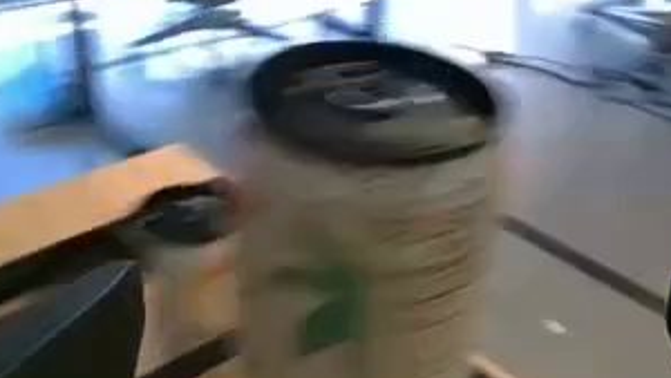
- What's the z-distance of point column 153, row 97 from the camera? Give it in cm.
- The depth is 278.6 centimeters.
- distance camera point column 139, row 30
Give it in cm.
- 312.3 centimeters or so.
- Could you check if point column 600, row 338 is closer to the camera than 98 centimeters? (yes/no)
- No.
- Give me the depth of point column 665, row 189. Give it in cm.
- About 235.0 centimeters.
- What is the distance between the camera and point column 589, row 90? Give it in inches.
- It's about 118.2 inches away.
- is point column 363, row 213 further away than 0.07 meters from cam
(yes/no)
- Yes.
